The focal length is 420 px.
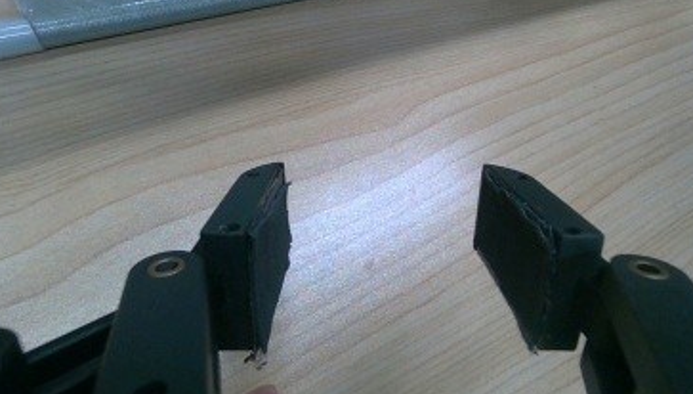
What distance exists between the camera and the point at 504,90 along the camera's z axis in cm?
19.7

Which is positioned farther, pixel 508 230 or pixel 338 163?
pixel 338 163

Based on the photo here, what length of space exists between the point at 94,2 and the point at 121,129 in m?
0.056

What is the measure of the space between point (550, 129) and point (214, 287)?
0.568 ft

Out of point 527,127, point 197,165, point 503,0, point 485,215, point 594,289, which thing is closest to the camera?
point 594,289

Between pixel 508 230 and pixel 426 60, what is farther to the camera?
pixel 426 60

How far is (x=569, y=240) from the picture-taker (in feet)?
0.240

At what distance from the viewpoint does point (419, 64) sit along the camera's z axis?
0.629 ft

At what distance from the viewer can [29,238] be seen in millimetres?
123

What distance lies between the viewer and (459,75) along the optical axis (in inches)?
7.65

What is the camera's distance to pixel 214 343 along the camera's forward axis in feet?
0.206

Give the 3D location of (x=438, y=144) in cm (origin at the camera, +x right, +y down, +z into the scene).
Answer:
(3.8, -2.2, 17.3)

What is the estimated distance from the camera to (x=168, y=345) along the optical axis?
0.057 metres

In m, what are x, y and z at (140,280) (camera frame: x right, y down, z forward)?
(-0.035, 0.014, 0.071)

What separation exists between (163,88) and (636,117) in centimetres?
22.6

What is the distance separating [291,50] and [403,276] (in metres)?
0.106

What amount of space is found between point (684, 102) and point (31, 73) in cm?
30.9

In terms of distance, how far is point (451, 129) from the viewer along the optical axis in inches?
7.01

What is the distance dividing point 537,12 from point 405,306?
192 mm

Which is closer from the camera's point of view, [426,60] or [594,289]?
[594,289]

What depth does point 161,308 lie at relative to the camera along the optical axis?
0.065 meters

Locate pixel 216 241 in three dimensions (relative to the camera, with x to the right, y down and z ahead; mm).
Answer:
(-24, 8, 76)

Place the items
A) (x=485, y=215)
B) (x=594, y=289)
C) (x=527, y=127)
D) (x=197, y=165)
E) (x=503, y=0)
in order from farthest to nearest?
(x=503, y=0) → (x=527, y=127) → (x=197, y=165) → (x=485, y=215) → (x=594, y=289)
